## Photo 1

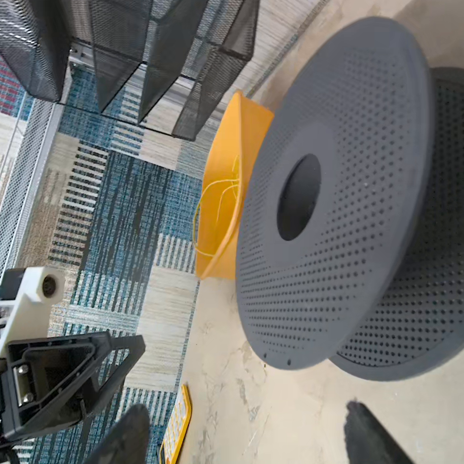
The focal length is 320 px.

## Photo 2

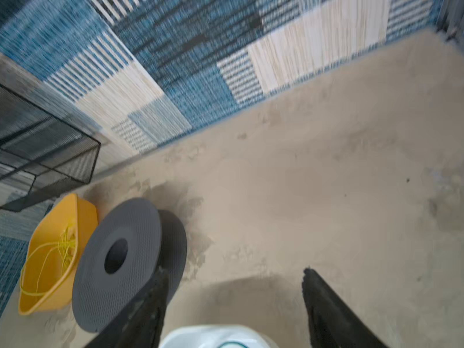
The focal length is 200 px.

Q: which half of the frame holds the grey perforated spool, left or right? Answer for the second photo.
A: left
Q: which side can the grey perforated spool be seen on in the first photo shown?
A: right
